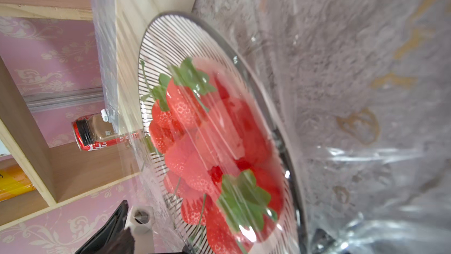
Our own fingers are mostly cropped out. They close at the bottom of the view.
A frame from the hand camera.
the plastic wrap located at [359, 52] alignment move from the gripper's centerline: 5.4 centimeters right, 8.4 centimeters up
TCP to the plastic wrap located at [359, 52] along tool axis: 1.6 centimeters
